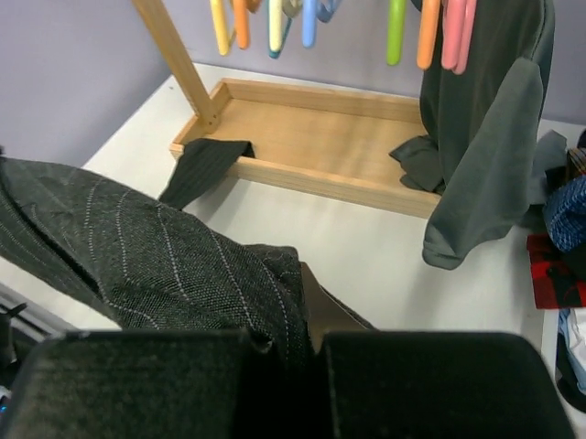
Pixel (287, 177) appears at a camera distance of 65.8 centimeters.
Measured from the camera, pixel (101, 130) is 88.6 centimeters away.
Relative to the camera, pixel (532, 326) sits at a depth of 48.4 centimeters.
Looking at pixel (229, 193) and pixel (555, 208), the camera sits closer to pixel (555, 208).
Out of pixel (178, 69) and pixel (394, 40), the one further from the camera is pixel (178, 69).
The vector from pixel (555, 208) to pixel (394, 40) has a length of 26.5 centimeters.
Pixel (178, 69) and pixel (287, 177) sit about 28.9 centimeters from each other.
